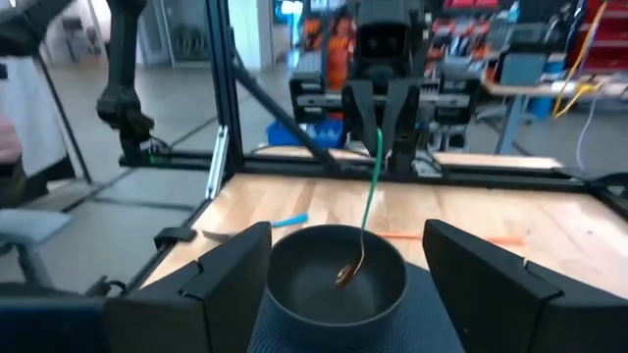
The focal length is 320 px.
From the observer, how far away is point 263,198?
60.7 centimetres

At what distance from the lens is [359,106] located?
289 mm

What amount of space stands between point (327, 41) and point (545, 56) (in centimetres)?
145.8

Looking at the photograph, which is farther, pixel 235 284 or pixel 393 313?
pixel 393 313

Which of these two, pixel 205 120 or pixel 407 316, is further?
pixel 205 120

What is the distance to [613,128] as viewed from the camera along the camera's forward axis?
11.256ft

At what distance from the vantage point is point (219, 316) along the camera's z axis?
65mm

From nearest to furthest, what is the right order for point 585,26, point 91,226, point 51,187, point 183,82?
point 91,226
point 51,187
point 585,26
point 183,82

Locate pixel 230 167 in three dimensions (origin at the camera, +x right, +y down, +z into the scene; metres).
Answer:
(-0.184, -0.026, 0.693)

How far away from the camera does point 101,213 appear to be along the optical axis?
2.052 m

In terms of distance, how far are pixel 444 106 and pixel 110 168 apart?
116.63 inches

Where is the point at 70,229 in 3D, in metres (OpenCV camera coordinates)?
(-1.463, 0.305, 1.883)

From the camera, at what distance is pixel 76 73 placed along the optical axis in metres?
4.792

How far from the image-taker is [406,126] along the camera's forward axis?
0.305 meters

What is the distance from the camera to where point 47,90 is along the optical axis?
83.91 inches

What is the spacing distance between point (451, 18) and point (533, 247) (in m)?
1.842

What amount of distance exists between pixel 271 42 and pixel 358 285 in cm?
510.3
